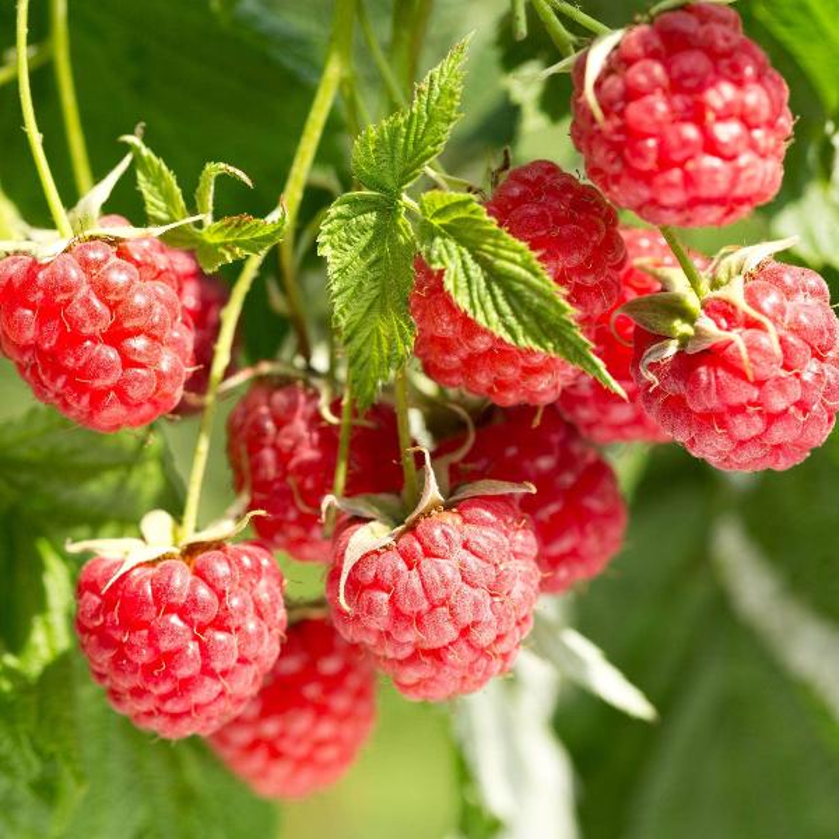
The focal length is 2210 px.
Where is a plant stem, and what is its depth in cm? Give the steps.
Location: (406, 436)
Opposite edges: (400, 368), (411, 509)
Size in the image = √((411 − 400)² + (509 − 368)²) = 141 px
True size ≈ 1.4 cm
Distance = focal length × true size ÷ size in the image = 2210 × 1.4 ÷ 141 = 21.9 cm
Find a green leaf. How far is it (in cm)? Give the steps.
Location: (371, 284)
Opposite edges: (365, 192), (374, 399)
Size in the image = √((374 − 365)² + (399 − 192)²) = 207 px
True size ≈ 1.9 cm
Distance = focal length × true size ÷ size in the image = 2210 × 1.9 ÷ 207 = 20.3 cm
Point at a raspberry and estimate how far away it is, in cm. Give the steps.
Location: (568, 262)
Opposite edges: (459, 385), (590, 186)
Size in the image = √((590 − 459)² + (385 − 186)²) = 238 px
True size ≈ 2.2 cm
Distance = focal length × true size ÷ size in the image = 2210 × 2.2 ÷ 238 = 20.4 cm
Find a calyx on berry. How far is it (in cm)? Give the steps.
Location: (400, 519)
Opposite edges: (347, 544), (529, 483)
Size in the image = √((529 − 347)² + (544 − 483)²) = 192 px
True size ≈ 1.9 cm
Distance = focal length × true size ÷ size in the image = 2210 × 1.9 ÷ 192 = 21.9 cm
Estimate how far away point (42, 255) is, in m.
0.207
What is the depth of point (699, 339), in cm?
20.2
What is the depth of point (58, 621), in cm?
25.1
